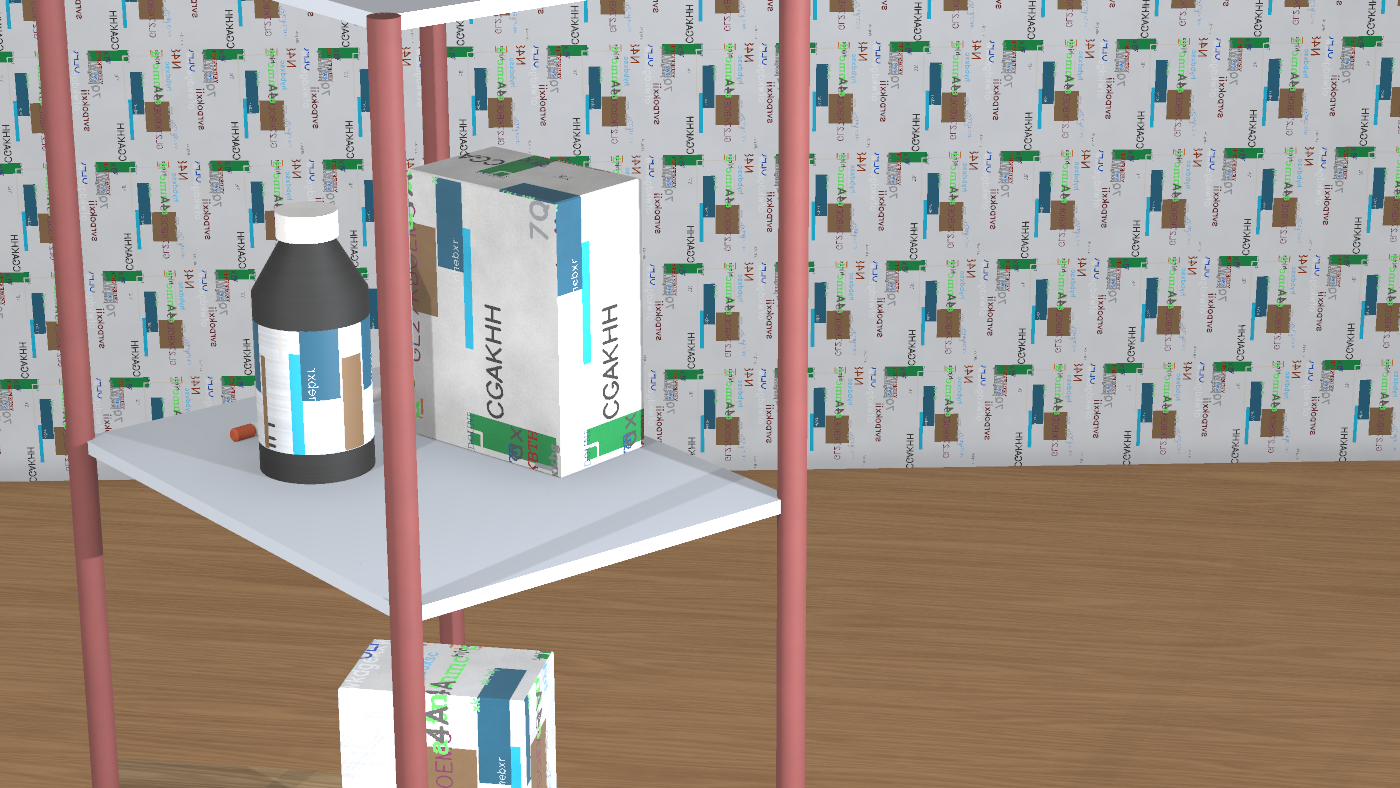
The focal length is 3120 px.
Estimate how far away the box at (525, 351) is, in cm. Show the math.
Real size: about 15.5 cm
Edge pixels: (524, 153), (527, 467)
Size in the image = sqrt((527 - 524)^2 + (467 - 153)^2) = 314 px
Distance from the camera = focal length * real size / size in the image = 3120 * 15.5 / 314 = 154.0 cm
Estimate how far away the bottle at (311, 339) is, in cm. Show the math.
Real size: about 13.6 cm
Edge pixels: (305, 201), (318, 483)
Size in the image = sqrt((318 - 305)^2 + (483 - 201)^2) = 282 px
Distance from the camera = focal length * real size / size in the image = 3120 * 13.6 / 282 = 150.5 cm
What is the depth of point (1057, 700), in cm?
369.9
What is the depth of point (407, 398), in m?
1.316
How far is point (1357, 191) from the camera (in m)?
4.354
